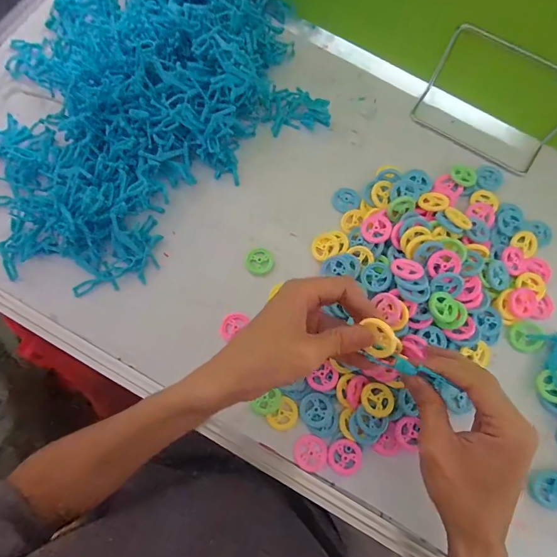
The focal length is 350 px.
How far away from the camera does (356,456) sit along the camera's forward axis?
30.8 cm

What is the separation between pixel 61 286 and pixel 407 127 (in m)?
0.42

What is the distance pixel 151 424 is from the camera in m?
0.25

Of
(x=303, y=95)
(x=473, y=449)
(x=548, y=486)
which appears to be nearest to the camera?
(x=473, y=449)

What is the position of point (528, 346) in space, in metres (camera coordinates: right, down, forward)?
(0.243, 0.066, 0.341)

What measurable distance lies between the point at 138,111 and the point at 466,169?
35.9cm

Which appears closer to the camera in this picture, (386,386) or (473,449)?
(473,449)

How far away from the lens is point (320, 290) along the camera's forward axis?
0.25 meters

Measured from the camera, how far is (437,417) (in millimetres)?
240

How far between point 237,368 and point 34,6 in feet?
1.84

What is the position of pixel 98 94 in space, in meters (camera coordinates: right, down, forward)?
(-0.185, -0.188, 0.366)

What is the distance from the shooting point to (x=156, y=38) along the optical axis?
0.39 meters

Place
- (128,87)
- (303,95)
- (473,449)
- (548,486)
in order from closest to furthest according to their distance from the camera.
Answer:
(473,449) → (548,486) → (128,87) → (303,95)

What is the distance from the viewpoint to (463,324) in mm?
331

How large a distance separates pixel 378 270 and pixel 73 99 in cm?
35.6

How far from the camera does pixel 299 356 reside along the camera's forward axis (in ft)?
0.77

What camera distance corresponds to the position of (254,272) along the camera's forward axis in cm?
36.4

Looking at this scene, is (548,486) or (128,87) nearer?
(548,486)

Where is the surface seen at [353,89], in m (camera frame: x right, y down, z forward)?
(0.092, -0.232, 0.439)

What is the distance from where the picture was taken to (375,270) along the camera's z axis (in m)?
0.34

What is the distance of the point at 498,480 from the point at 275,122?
39.1cm

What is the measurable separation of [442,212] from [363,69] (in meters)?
0.22
